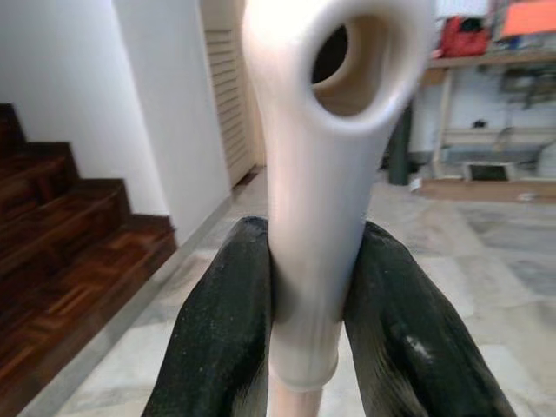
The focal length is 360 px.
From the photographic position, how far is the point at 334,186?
6.4cm

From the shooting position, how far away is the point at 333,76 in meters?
0.07

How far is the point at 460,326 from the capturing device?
2.57 inches

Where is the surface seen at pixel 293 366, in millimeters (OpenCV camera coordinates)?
(3, 45, 101)

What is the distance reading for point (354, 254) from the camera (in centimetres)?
7.7

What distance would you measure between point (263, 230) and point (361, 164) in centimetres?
3.0

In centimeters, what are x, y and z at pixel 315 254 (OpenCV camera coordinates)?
(0.7, 0.9, 7.2)

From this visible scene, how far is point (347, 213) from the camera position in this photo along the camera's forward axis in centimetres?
6.9

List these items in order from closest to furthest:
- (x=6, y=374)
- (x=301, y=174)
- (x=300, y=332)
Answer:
(x=301, y=174), (x=300, y=332), (x=6, y=374)

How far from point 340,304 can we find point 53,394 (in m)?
1.11

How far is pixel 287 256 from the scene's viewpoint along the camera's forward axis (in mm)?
74

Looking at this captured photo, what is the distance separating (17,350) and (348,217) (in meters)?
1.11

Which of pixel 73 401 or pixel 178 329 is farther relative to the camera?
pixel 73 401

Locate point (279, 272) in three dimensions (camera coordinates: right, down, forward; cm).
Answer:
(-0.1, 1.4, 7.8)

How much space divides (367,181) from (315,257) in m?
0.02

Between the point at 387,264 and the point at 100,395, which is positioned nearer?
the point at 387,264

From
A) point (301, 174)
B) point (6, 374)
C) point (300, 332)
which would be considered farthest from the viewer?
point (6, 374)

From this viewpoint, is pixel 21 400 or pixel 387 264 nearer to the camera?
pixel 387 264

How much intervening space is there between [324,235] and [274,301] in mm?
26

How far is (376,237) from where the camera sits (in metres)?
0.08

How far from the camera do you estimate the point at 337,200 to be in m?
0.07

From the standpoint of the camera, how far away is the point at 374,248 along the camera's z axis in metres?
0.08
